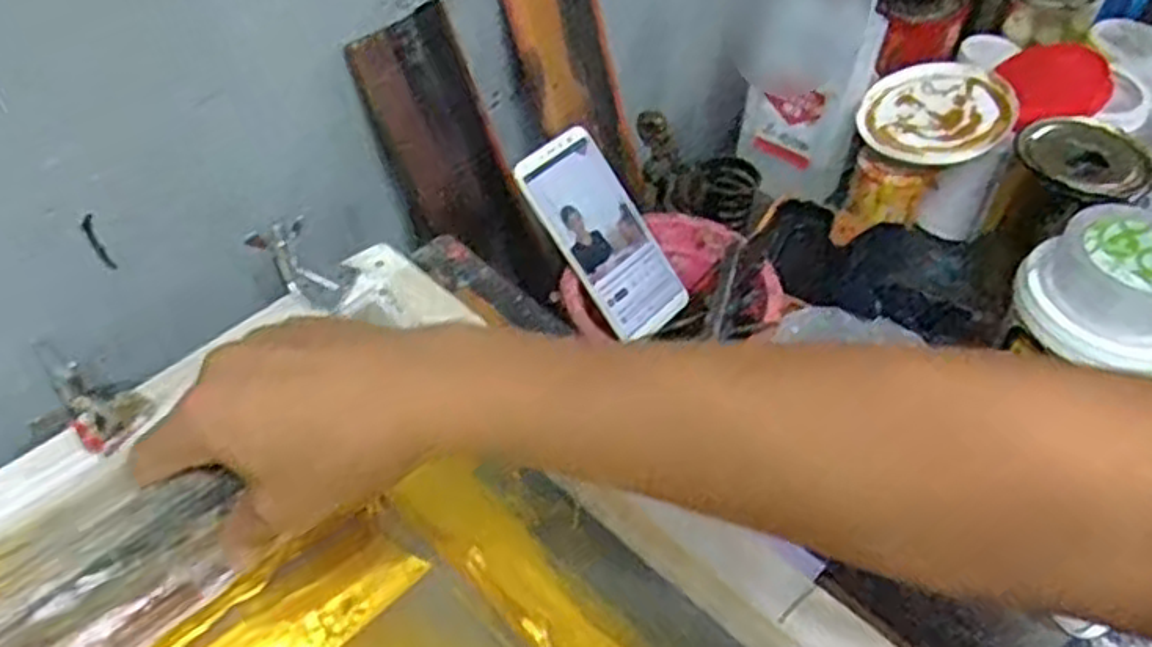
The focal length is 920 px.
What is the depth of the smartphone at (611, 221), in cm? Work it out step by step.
Edges: (543, 145), (660, 329)
Actual span across the line of sight ≈ 16.0 cm
Span in the image = √((660 − 543)² + (329 − 145)²) = 218 px
Depth = focal length × actual span / span in the image = 920 × 16.0 / 218 = 67.5 cm
